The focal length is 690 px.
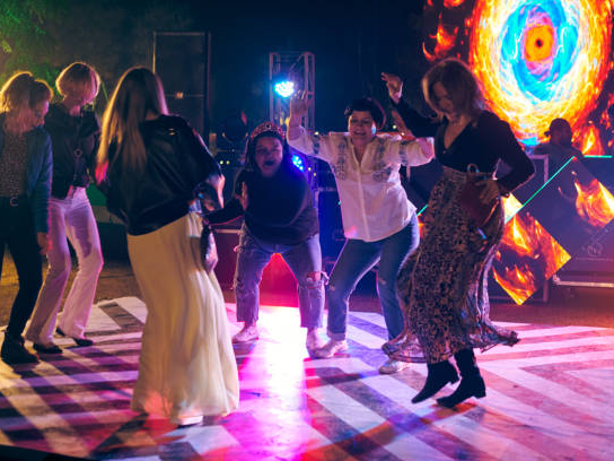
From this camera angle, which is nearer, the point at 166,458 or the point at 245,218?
the point at 166,458

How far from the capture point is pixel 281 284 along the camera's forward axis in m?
8.27

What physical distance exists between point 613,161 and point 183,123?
5.69 meters

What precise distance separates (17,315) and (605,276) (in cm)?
602

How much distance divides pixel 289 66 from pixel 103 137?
782cm

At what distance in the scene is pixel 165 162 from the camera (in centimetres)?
347

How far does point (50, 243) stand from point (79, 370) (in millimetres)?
884

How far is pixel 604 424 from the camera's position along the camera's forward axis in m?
3.68

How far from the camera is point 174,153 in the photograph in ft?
11.4

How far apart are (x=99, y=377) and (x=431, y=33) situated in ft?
31.0

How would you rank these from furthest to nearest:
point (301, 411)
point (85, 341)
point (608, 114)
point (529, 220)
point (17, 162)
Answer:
point (608, 114) → point (529, 220) → point (85, 341) → point (17, 162) → point (301, 411)

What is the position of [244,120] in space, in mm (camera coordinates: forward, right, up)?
(8719, -793, 1395)

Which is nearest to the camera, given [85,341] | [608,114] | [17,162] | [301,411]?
[301,411]

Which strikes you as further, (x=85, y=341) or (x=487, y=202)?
(x=85, y=341)

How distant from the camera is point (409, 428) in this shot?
3.58m

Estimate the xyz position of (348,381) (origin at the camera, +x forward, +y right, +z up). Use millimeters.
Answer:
(4496, 270, -988)

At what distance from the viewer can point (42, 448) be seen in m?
3.29

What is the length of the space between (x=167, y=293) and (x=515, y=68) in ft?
31.5

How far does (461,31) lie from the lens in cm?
1191

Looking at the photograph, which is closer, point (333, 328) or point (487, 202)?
point (487, 202)

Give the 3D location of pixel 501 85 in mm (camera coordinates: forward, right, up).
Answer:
(11715, 3339, 2487)

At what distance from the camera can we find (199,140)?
352 cm

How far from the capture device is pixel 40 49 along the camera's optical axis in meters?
14.0
